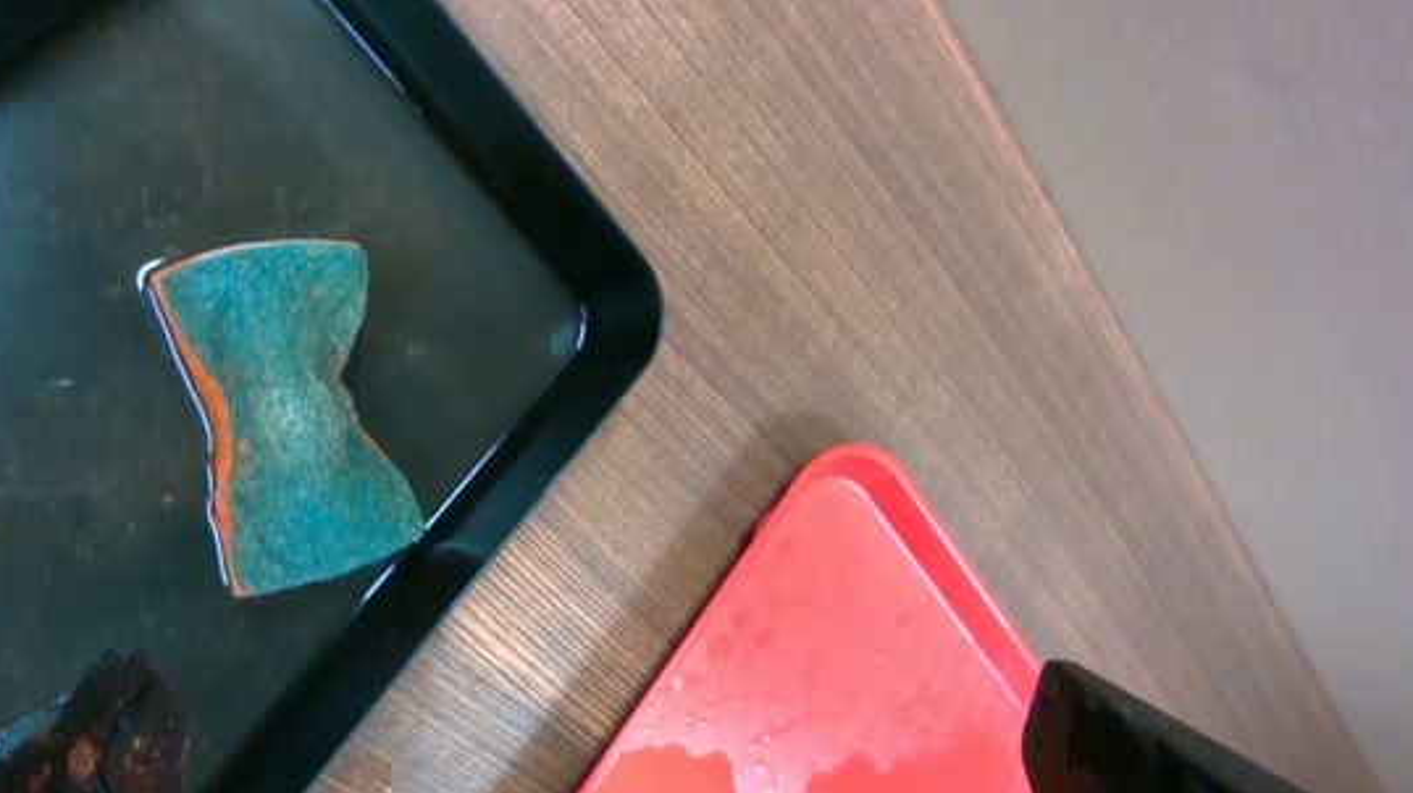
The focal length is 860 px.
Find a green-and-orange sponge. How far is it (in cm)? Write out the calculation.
Location: (261, 303)
Endpoints: (248, 244), (335, 574)
Apparent size = √((335 - 248)² + (574 - 244)²) = 341 px
True size ≈ 9.1 cm
Depth = focal length × true size / apparent size = 860 × 9.1 / 341 = 23.0 cm
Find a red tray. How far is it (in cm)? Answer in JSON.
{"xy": [815, 757], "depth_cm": 36.7}
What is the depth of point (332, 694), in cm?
24.7
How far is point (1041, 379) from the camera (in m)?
0.462
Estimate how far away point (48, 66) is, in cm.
22.5
